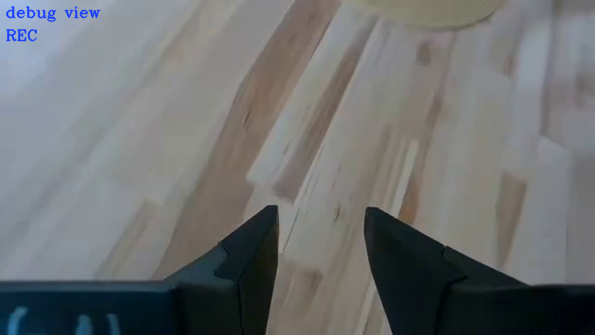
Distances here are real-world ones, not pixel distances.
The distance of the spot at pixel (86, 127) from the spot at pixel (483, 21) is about 51.2 cm.
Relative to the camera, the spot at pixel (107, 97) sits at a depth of 26.5 cm.
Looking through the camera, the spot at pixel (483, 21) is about 43.0 cm away.
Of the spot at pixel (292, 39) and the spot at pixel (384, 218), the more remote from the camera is the spot at pixel (292, 39).
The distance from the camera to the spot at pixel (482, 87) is 38.5 cm.
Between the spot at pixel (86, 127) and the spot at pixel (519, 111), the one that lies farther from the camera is the spot at pixel (519, 111).
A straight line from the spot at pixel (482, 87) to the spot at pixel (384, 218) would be 37.8 cm long.
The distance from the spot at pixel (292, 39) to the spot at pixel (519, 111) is 30.7 cm.
